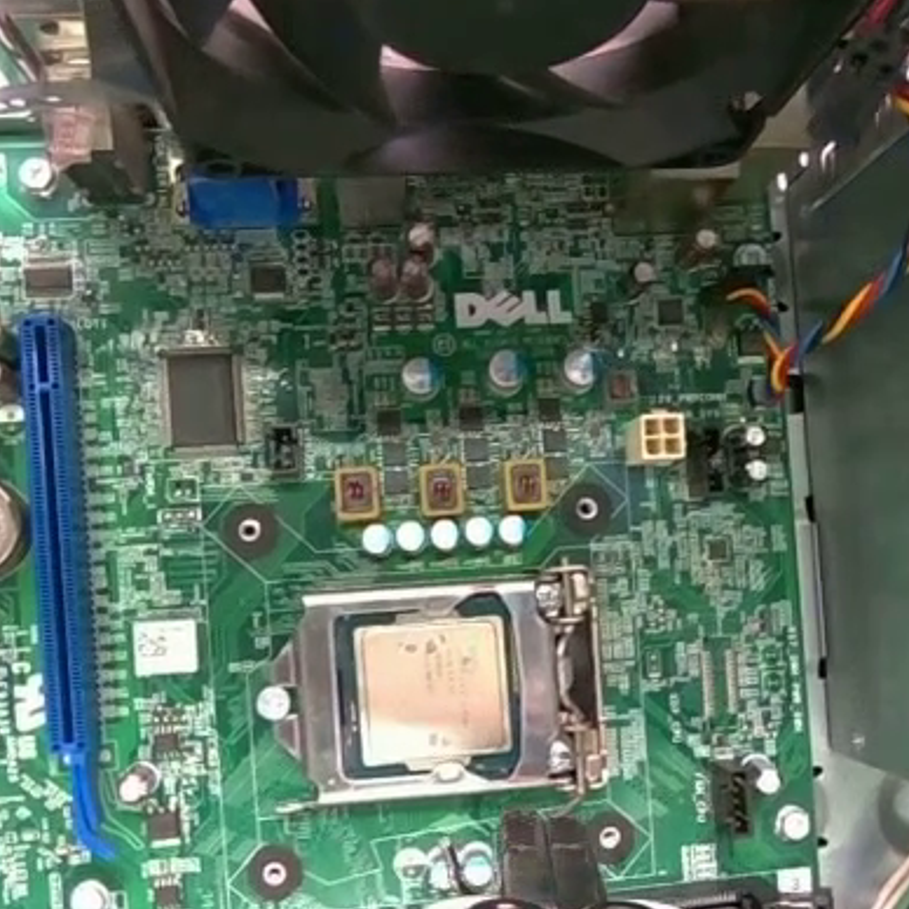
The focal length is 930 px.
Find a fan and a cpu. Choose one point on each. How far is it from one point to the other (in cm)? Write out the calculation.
Fan: pixel (458, 55), depth ≈ 12.4 cm
Cpu: pixel (429, 696), depth ≈ 20.2 cm
Gap across the image ≈ 9.8 cm
Depth gap = 20.2 - 12.4 = 7.8 cm
Straight-line distance = sqrt(gap across the image^2 + depth gap^2) = sqrt(9.8^2 + 7.8^2) = 12.5 cm
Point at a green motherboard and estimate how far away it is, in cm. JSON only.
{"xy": [530, 427], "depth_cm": 21.2}
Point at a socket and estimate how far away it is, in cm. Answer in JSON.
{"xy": [563, 696], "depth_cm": 20.9}
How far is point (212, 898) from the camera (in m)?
0.202
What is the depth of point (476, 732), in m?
0.203
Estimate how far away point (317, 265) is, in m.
0.207
